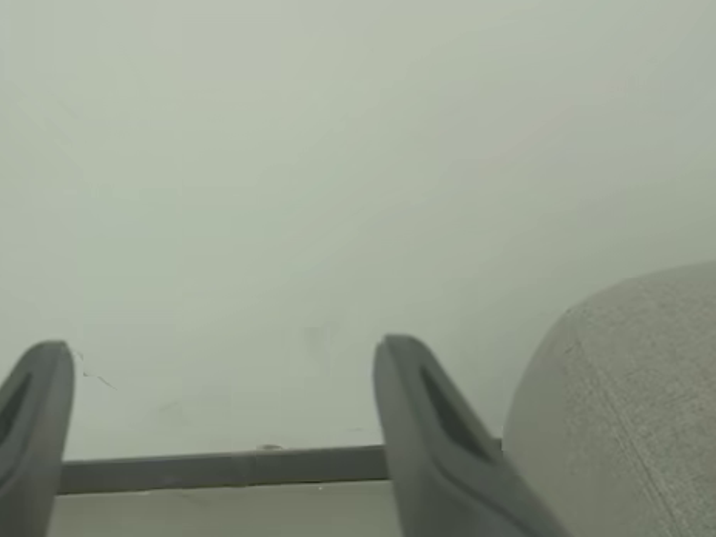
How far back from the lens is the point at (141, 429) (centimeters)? Roughly 88.7 centimeters from the viewpoint.
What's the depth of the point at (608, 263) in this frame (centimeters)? Its depth is about 80.3 centimeters.
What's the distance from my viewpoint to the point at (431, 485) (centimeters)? 8.9 centimeters from the camera.
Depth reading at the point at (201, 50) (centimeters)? 72.0 centimeters.
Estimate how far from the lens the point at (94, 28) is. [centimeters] Somewhere near 71.0 centimeters.
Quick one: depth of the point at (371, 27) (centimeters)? It's roughly 71.5 centimeters from the lens.
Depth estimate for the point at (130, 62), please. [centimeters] It's roughly 72.4 centimeters from the lens.
